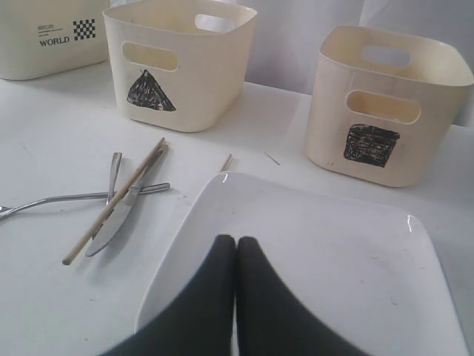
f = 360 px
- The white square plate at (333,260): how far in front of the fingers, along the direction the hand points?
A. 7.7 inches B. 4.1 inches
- A. 7.7 inches
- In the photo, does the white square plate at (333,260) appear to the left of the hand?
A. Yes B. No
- B. No
